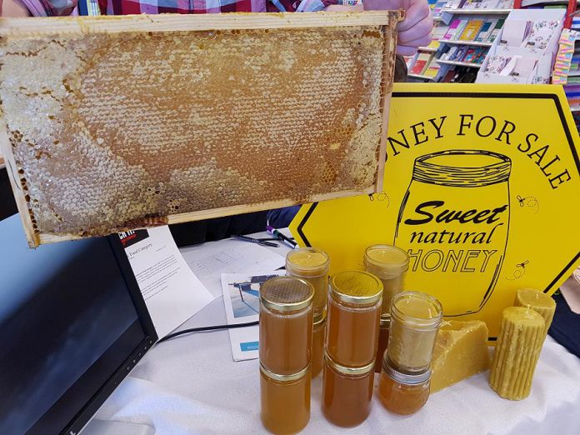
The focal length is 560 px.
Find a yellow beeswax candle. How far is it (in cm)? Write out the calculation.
Location: (517, 352)
Edges: (507, 398), (526, 307)
Size in pixels = √((526 - 507)² + (398 - 307)²) = 93 px
Actual size ≈ 11.9 cm
Depth = focal length · actual size / size in pixels = 560 · 11.9 / 93 = 71.7 cm
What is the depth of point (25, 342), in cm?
61.0
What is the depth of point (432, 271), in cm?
79.1
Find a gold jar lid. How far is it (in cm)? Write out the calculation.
Location: (356, 287)
Edges: (330, 284), (382, 291)
Size in pixels = √((382 - 330)² + (291 - 284)²) = 52 px
Actual size ≈ 6.1 cm
Depth = focal length · actual size / size in pixels = 560 · 6.1 / 52 = 65.7 cm
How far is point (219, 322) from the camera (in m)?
0.872
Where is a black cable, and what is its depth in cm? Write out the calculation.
Location: (207, 329)
Edges: (157, 341), (258, 322)
Size in pixels = √((258 - 157)² + (341 - 322)²) = 103 px
Actual size ≈ 15.7 cm
Depth = focal length · actual size / size in pixels = 560 · 15.7 / 103 = 85.4 cm
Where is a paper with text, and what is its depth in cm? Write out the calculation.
Location: (163, 278)
Edges: (139, 230), (185, 320)
Size in pixels = √((185 - 139)² + (320 - 230)²) = 101 px
Actual size ≈ 17.1 cm
Depth = focal length · actual size / size in pixels = 560 · 17.1 / 101 = 94.8 cm
